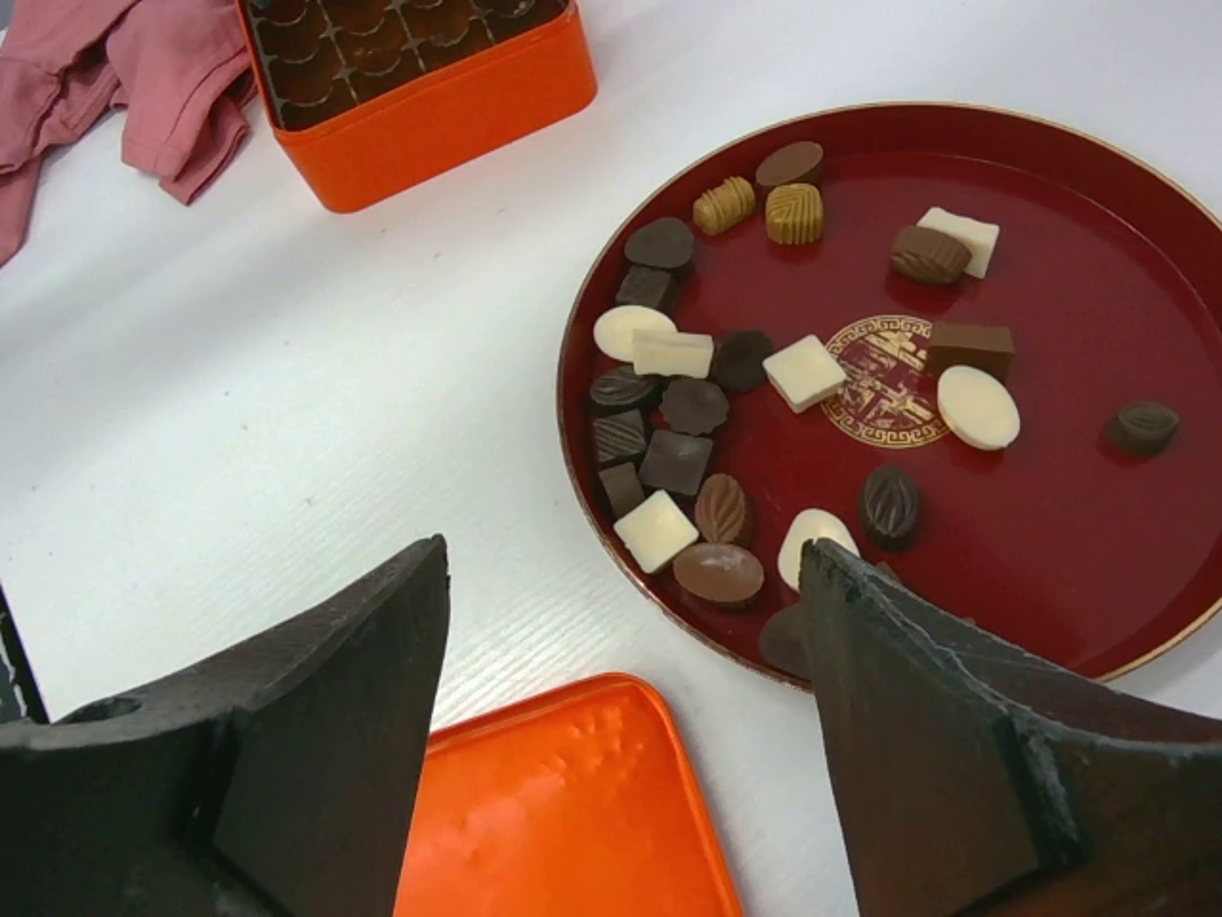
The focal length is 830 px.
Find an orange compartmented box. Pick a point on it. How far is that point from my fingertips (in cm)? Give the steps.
Where the fingertips would meet: pixel (620, 554), depth: about 15.0 cm
Orange compartmented box: pixel (405, 85), depth: about 46.5 cm
Forward = object depth - fingertip depth = 46.5 - 15.0 = 31.5 cm
Right of the fingertips: about -12.5 cm
Down from the fingertips: about -23.0 cm
Distance = sqrt(forward^2 + right^2 + down^2) = sqrt(31.5^2 + (-12.5)^2 + (-23.0)^2) = 41.0 cm
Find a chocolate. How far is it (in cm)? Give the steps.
Location: (692, 400)
Opposite edges: (661, 406), (728, 406)
Span in the image = 728 - 661 = 67 px
Real span: about 2.9 cm
Depth = focal length * real span / span in the image = 830 * 2.9 / 67 = 35.9 cm
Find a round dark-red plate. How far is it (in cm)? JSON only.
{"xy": [1087, 549], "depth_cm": 32.5}
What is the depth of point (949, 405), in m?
0.348
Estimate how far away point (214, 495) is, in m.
0.417
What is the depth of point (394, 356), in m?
0.435
